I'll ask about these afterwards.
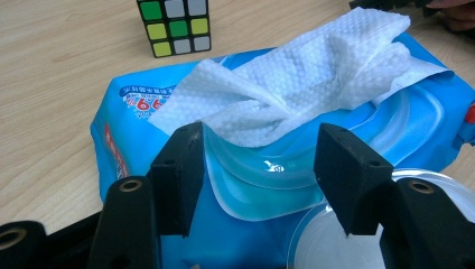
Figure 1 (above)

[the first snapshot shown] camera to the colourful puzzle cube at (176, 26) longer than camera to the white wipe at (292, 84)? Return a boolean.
True
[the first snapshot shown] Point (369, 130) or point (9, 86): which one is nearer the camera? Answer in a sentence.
Comparing point (369, 130) with point (9, 86), the nearer to the camera is point (369, 130).
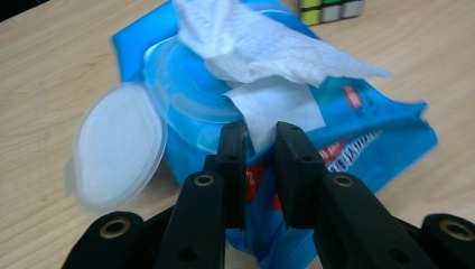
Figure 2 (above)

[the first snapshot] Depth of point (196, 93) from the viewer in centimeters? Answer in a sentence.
The camera sees point (196, 93) at a depth of 12.6 centimeters.
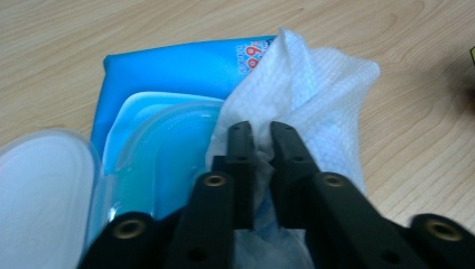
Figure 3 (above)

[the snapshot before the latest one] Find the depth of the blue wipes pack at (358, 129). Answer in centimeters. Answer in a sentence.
From the lens, the blue wipes pack at (358, 129) is about 11.1 centimeters away.
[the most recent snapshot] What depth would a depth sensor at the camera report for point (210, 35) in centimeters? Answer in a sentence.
From the lens, point (210, 35) is about 23.6 centimeters away.
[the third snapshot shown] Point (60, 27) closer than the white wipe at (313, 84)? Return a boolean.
False
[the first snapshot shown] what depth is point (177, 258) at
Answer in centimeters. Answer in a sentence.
Point (177, 258) appears at a camera distance of 10.8 centimeters.
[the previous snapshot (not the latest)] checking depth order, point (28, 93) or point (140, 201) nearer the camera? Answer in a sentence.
Between point (140, 201) and point (28, 93), the nearer to the camera turns out to be point (140, 201).
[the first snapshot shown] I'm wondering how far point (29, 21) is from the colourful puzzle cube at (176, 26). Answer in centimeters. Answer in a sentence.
The colourful puzzle cube at (176, 26) and point (29, 21) are 17.0 centimeters apart.
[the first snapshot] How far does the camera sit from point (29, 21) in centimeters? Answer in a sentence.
The camera depth at point (29, 21) is 25.2 centimeters.
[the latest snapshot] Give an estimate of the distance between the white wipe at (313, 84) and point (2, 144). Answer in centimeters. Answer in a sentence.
Taking depth into account, the white wipe at (313, 84) and point (2, 144) are 22.5 centimeters apart.
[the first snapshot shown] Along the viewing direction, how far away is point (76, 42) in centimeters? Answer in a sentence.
The distance between the lens and point (76, 42) is 23.9 centimeters.
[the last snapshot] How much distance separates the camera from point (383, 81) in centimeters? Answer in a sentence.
The depth of point (383, 81) is 20.9 centimeters.
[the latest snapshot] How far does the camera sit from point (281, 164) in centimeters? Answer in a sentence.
Point (281, 164) is at a depth of 8.2 centimeters.
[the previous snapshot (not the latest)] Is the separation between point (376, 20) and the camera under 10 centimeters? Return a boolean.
False
